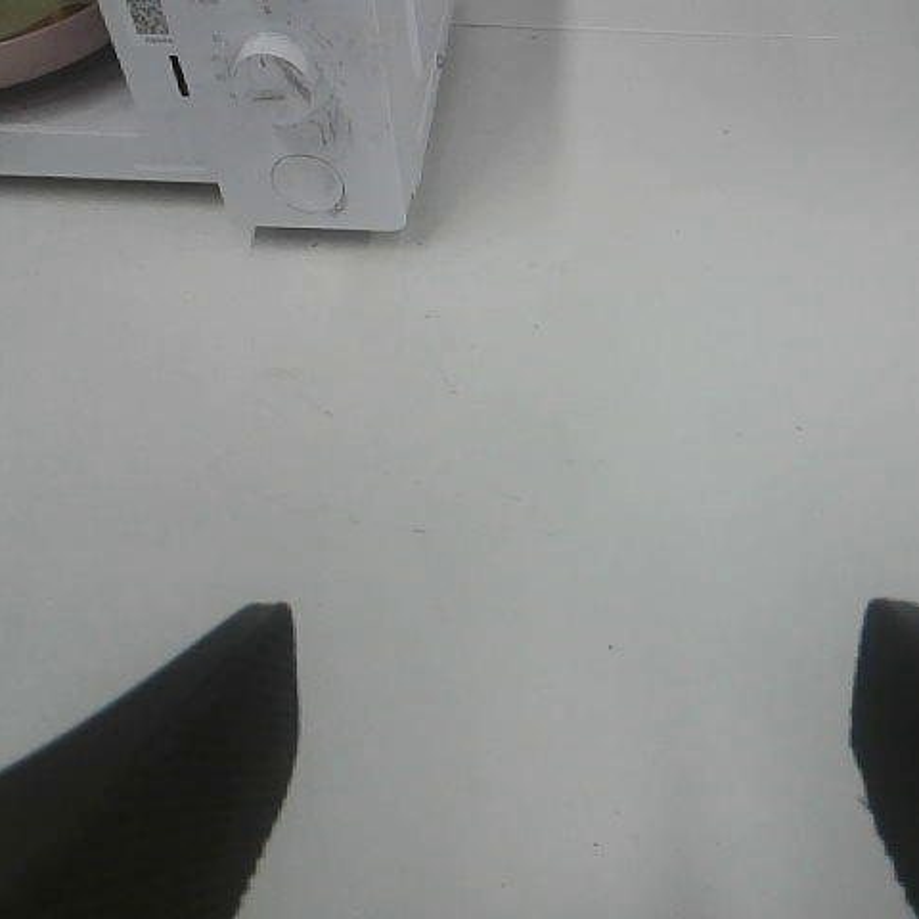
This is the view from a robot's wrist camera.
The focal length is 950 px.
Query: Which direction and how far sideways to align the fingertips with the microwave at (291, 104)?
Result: 12.2cm left
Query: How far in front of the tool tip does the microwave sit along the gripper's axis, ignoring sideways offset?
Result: 36.0cm
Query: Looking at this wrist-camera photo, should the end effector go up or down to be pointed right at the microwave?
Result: Up
